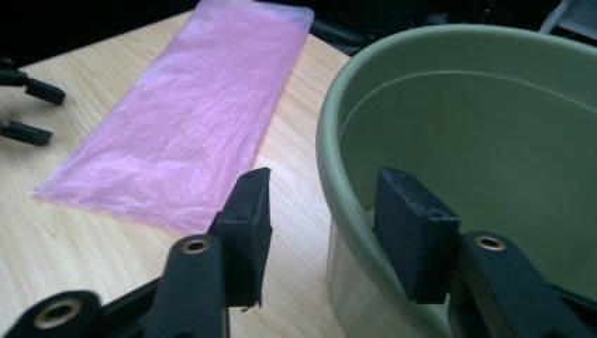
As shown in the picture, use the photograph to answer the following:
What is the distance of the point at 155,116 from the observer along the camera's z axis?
0.417 metres

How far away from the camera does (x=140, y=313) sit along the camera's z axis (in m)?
0.063

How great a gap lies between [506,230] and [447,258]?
227mm

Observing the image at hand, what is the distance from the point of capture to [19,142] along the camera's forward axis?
0.378 metres

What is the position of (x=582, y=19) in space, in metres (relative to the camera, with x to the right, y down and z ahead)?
(1.398, -0.737, 1.503)

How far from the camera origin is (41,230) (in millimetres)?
310

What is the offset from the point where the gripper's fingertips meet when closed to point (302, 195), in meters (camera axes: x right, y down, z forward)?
(-0.004, 0.023, 0.238)

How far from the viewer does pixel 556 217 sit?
0.739 feet

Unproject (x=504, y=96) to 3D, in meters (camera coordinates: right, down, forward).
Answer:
(0.150, -0.052, 0.220)

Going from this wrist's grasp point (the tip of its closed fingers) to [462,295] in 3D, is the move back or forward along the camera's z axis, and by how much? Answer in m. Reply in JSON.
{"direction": "back", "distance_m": 0.045}

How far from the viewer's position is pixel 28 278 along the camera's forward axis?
0.920 feet

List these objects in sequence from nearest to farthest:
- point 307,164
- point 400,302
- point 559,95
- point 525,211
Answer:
point 400,302 < point 559,95 < point 525,211 < point 307,164

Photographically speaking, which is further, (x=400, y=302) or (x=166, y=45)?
(x=166, y=45)

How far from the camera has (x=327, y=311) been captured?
0.903 feet

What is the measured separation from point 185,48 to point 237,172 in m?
0.281

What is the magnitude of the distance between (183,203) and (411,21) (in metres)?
1.905

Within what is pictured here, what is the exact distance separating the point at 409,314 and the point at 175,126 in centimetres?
38.7

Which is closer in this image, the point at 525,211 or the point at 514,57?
the point at 514,57

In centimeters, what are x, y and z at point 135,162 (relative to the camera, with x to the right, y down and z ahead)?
(-19.6, -0.7, 36.9)

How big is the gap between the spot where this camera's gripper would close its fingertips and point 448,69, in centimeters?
16.4

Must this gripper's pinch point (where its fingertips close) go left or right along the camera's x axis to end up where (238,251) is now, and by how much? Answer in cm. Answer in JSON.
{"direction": "left", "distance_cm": 2.3}

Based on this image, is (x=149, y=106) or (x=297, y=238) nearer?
(x=297, y=238)

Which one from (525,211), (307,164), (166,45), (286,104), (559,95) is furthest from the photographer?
(166,45)

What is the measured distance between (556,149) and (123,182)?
41.1 cm

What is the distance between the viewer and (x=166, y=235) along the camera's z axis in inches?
12.30

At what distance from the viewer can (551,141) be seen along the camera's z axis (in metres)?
0.217

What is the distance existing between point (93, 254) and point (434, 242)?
12.99 inches
